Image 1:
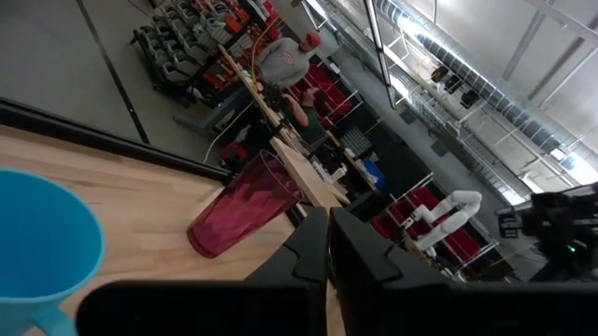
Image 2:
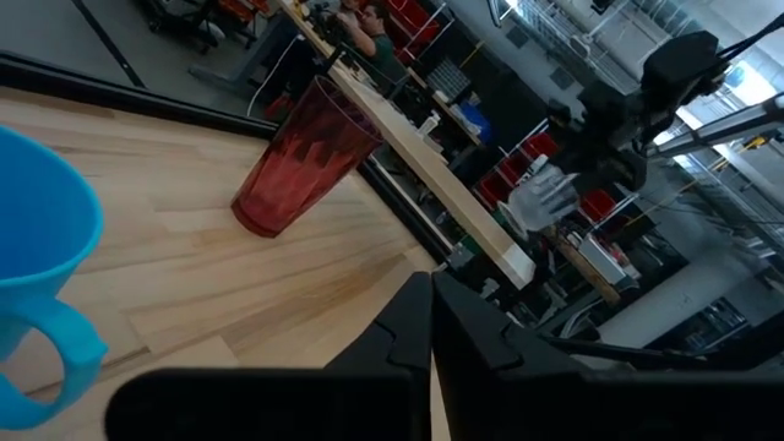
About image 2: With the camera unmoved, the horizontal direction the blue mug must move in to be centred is right.
